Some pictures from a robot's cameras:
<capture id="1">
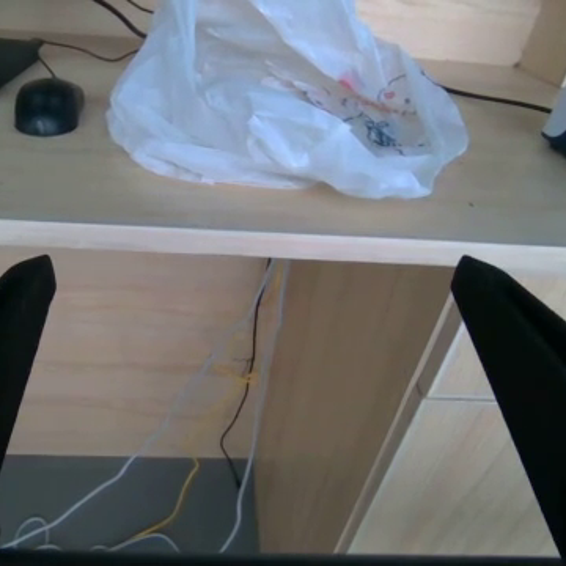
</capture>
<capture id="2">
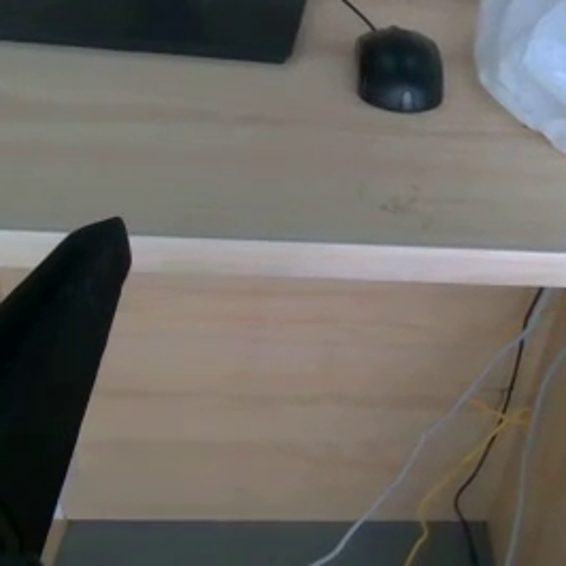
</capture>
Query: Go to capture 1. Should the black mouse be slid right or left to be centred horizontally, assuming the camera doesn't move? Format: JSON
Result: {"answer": "right"}
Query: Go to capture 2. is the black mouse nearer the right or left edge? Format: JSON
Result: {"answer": "right"}
